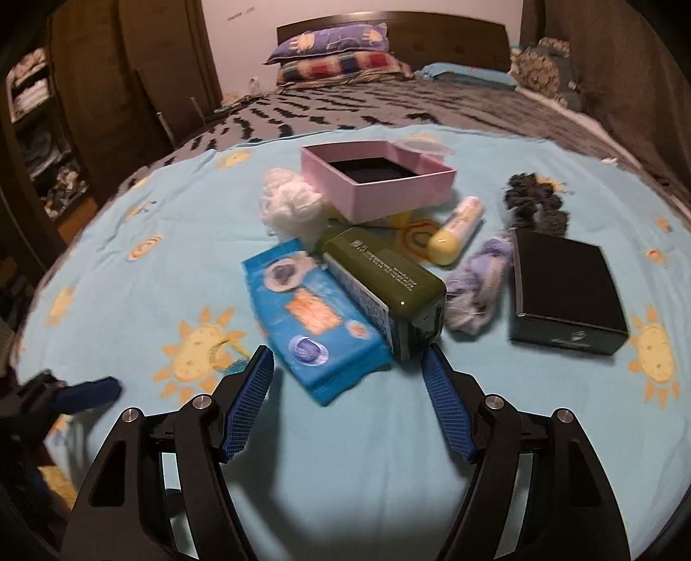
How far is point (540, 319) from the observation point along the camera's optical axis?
0.092 m

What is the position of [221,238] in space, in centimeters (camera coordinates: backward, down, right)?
(-21.3, -4.0, -10.8)

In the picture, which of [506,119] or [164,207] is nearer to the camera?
[164,207]

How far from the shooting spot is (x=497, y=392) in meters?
0.095

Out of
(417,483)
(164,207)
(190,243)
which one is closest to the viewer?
(417,483)

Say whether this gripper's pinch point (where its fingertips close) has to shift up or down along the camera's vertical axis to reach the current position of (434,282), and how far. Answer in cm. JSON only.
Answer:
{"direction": "up", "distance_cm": 3.7}

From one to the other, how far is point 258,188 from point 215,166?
0.551ft

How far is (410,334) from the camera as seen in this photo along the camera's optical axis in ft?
0.326

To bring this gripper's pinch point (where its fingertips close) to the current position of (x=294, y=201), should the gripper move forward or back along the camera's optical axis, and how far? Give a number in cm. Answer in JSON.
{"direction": "forward", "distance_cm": 2.6}

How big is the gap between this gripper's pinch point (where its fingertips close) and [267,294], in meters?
0.052

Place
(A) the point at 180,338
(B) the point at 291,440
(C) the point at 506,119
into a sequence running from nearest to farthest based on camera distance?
1. (B) the point at 291,440
2. (A) the point at 180,338
3. (C) the point at 506,119

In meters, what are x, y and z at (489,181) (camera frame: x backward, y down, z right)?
(-0.216, -0.099, 0.141)

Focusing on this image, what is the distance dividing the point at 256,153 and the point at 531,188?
37.5cm

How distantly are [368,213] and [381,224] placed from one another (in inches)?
2.16

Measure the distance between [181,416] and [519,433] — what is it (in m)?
0.099

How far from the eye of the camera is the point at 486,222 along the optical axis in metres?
0.176

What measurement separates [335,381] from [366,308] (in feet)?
0.112

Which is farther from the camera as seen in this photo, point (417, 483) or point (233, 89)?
point (233, 89)

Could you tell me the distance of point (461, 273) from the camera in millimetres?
114

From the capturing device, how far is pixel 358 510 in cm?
7.4

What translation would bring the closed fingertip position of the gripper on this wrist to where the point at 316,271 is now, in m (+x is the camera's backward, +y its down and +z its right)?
(-0.010, -0.043, -0.016)

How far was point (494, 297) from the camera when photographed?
0.348 ft

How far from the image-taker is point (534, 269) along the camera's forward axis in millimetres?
110

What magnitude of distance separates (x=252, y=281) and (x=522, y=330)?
14.3 centimetres

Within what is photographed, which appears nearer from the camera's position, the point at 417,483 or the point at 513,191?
the point at 417,483

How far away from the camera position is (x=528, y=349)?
10.4cm

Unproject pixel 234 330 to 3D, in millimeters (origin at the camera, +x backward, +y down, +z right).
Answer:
(-144, 27, -64)
